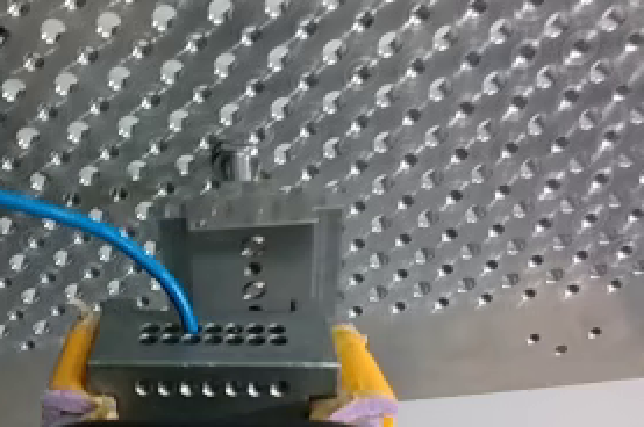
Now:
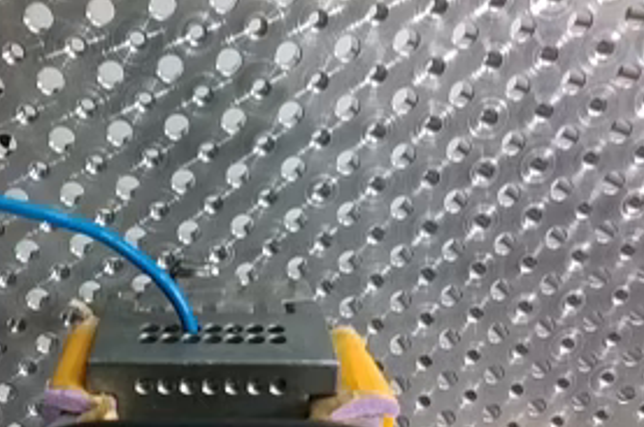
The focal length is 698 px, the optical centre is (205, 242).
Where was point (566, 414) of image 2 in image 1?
[582, 282]
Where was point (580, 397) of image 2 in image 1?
[597, 268]
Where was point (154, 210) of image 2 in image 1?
[197, 92]
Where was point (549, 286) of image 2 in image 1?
[579, 165]
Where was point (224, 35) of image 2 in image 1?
out of view
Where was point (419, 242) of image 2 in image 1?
[455, 123]
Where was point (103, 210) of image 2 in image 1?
[149, 92]
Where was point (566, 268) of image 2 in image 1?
[597, 147]
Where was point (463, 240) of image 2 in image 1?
[499, 120]
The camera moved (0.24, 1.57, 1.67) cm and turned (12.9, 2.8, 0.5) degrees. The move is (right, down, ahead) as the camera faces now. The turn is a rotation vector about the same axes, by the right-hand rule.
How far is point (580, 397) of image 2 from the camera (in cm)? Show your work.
In image 1: (597, 268)
Lens distortion: small
Corrected for the turn = (597, 268) rotated by (-12.9, -2.8, -0.5) degrees = (566, 423)
Disparity in y = 423 − 397 = 26 px
Pixels from centre = 423 − 242 = 181 px
Depth = (focal length × move down − pixels from centre × move ahead) ÷ disparity = (698 × 1.57 − 181 × 1.67) ÷ 26 = (1095.86 − 302.27) ÷ 26 = 793.59 ÷ 26 = 30.5 cm
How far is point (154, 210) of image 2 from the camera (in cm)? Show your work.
In image 1: (197, 92)
Lens distortion: small
Corrected for the turn = (197, 92) rotated by (-12.9, -2.8, -0.5) degrees = (163, 252)
Disparity in y = 252 − 210 = 42 px
Pixels from centre = 252 − 242 = 10 px
Depth = (focal length × move down − pixels from centre × move ahead) ÷ disparity = (698 × 1.57 − 10 × 1.67) ÷ 42 = (1095.86 − 16.7) ÷ 42 = 1079.16 ÷ 42 = 25.7 cm
